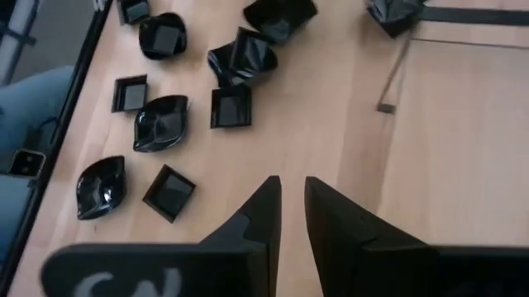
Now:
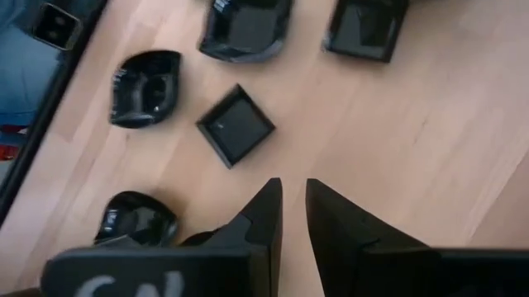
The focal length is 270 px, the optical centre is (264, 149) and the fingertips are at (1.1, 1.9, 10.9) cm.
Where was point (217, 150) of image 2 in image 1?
[161, 213]
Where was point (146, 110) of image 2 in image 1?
[104, 202]
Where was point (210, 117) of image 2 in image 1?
[152, 192]
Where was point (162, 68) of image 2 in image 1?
[111, 169]
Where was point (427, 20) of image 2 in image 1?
[266, 93]
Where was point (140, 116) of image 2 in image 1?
[101, 207]
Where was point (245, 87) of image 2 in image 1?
[171, 165]
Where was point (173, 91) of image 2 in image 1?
[122, 183]
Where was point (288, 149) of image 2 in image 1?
[208, 198]
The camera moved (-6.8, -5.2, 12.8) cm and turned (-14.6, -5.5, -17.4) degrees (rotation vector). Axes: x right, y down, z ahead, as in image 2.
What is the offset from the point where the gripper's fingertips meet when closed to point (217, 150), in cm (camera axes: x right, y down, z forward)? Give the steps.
Match in image 1: (161, 213)
Lens distortion: small
With the camera's turn undone = (161, 213) rotated by (14.6, 5.5, 17.4) degrees = (187, 115)
Parallax in y = 115 - 150 = -35 px
Pixels from centre = 115 - 149 = -34 px
Depth = (focal length * move down - pixels from centre * move ahead) / parallax = (270 * (-5.2) - (-34) * 12.8) / (-35) = (-1404 - (-435.2)) / (-35) = -968.8 / (-35) = 27.7 cm
Right of the camera = (x - centre x) * depth / focal length = (217 - 264) * 27.7 / 270 = -4.8 cm
Down from the camera = (y - centre y) * depth / focal length = (150 - 149) * 27.7 / 270 = 0.1 cm
From the fingertips = (right, down, depth) - fingertips = (-4.8, 0.1, 27.7) - (1.1, 1.9, 10.9) = (-5.9, -1.8, 16.8) cm
Between the fingers? no
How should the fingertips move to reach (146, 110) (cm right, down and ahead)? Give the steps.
Match in image 1: (104, 202)
Lens distortion: small
With the camera's turn undone = (104, 202) rotated by (14.6, 5.5, 17.4) degrees = (138, 89)
Parallax in y = 89 - 110 = -21 px
Pixels from centre = 89 - 149 = -60 px
Depth = (focal length * move down - pixels from centre * move ahead) / parallax = (270 * (-5.2) - (-60) * 12.8) / (-21) = (-1404 - (-768)) / (-21) = -636 / (-21) = 30.3 cm
Right of the camera = (x - centre x) * depth / focal length = (146 - 264) * 30.3 / 270 = -13.2 cm
Down from the camera = (y - centre y) * depth / focal length = (110 - 149) * 30.3 / 270 = -4.4 cm
From the fingertips = (right, down, depth) - fingertips = (-13.2, -4.4, 30.3) - (1.1, 1.9, 10.9) = (-14.3, -6.3, 19.4) cm
Between the fingers? no
